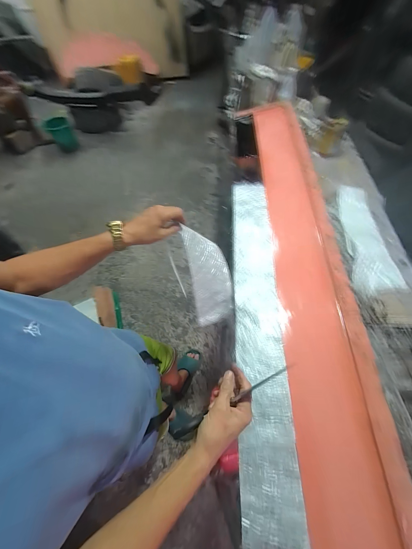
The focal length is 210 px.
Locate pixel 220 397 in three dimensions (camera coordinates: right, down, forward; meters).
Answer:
(0.023, 0.195, 0.333)

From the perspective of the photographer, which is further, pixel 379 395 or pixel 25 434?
pixel 379 395

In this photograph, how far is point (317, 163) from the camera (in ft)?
3.63

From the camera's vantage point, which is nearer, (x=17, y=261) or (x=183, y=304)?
(x=17, y=261)

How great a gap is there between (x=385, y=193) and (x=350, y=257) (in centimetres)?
108.4

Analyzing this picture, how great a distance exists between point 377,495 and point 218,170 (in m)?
2.26

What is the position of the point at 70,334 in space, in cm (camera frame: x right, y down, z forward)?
(-18.7, 8.3, 28.8)

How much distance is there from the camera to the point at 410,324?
626 mm

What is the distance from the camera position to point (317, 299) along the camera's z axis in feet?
1.91

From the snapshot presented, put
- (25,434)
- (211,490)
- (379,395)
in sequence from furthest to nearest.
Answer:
(211,490) → (379,395) → (25,434)

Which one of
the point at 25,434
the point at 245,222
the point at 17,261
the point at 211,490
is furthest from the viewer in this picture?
the point at 211,490

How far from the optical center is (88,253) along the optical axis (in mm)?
387

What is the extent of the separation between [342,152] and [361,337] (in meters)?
1.03

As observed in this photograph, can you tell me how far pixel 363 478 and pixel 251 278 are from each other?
1.515ft

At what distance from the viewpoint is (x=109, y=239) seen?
396mm

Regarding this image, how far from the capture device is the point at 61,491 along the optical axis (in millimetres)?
201

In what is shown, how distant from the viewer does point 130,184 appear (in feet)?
6.95

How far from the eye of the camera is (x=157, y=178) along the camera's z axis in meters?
2.14

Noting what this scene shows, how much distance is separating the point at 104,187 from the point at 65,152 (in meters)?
0.64

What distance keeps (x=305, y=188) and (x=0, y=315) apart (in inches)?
32.19

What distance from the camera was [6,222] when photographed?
179.2cm

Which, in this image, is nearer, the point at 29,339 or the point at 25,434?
the point at 25,434

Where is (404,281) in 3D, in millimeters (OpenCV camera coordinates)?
(654, 22, 687)
